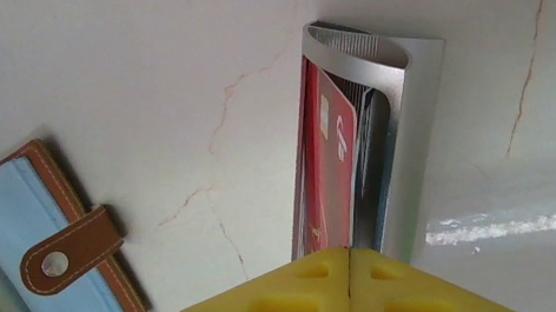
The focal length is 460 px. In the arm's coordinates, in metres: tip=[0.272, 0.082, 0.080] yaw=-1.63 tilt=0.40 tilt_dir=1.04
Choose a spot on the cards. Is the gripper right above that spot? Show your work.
Cards: at (365, 143)
Where the gripper would land: (421, 154)
Error right in the image ≈ -0.008 m
Error up in the image ≈ 0.016 m
Image right, in the arm's axes = (cos(yaw), sin(yaw)) = (cos(-1.63), sin(-1.63)) = (-0.059, -0.998)
Image up, in the arm's axes = (-sin(yaw), cos(yaw)) = (0.998, -0.059)
Move = error right × image right + error up × image up = -0.008 × (-0.059, -0.998) + 0.016 × (0.998, -0.059) = (0.016, 0.007) m
Goal = tip + move = (0.272, 0.082) + (0.016, 0.007) = (0.288, 0.089) m
Distance to move = √(0.016² + 0.007²) = 0.017 m
Lined up (within 0.02 m)? 0.017 < 0.02, so yes
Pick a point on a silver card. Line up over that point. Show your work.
Silver card: at (376, 72)
Where the gripper would land: (421, 154)
Error right in the image ≈ -0.007 m
Error up in the image ≈ 0.033 m
Image right, in the arm's axes = (cos(yaw), sin(yaw)) = (cos(-1.63), sin(-1.63)) = (-0.059, -0.998)
Image up, in the arm's axes = (-sin(yaw), cos(yaw)) = (0.998, -0.059)
Move = error right × image right + error up × image up = -0.007 × (-0.059, -0.998) + 0.033 × (0.998, -0.059) = (0.033, 0.005) m
Goal = tip + move = (0.272, 0.082) + (0.033, 0.005) = (0.305, 0.087) m
Distance to move = √(0.033² + 0.005²) = 0.033 m
Lined up already (within 0.02 m)? 0.033 ≥ 0.02, so no
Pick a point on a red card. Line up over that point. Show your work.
Red card: at (325, 165)
Where the gripper would land: (421, 154)
Error right in the image ≈ -0.022 m
Error up in the image ≈ 0.004 m
Image right, in the arm's axes = (cos(yaw), sin(yaw)) = (cos(-1.63), sin(-1.63)) = (-0.059, -0.998)
Image up, in the arm's axes = (-sin(yaw), cos(yaw)) = (0.998, -0.059)
Move = error right × image right + error up × image up = -0.022 × (-0.059, -0.998) + 0.004 × (0.998, -0.059) = (0.005, 0.022) m
Goal = tip + move = (0.272, 0.082) + (0.005, 0.022) = (0.277, 0.104) m
Distance to move = √(0.005² + 0.022²) = 0.023 m
Lined up already (within 0.02 m)? 0.023 ≥ 0.02, so no
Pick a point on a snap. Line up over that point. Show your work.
Snap: at (53, 265)
Where the gripper would land: (421, 154)
Error right in the image ≈ -0.140 m
Error up in the image ≈ -0.056 m
Image right, in the arm's axes = (cos(yaw), sin(yaw)) = (cos(-1.63), sin(-1.63)) = (-0.059, -0.998)
Image up, in the arm's axes = (-sin(yaw), cos(yaw)) = (0.998, -0.059)
Move = error right × image right + error up × image up = -0.140 × (-0.059, -0.998) + (-0.056) × (0.998, -0.059) = (-0.048, 0.143) m
Goal = tip + move = (0.272, 0.082) + (-0.048, 0.143) = (0.224, 0.225) m
Distance to move = √((-0.048)² + 0.143²) = 0.151 m
Lined up already (within 0.02 m)? 0.151 ≥ 0.02, so no
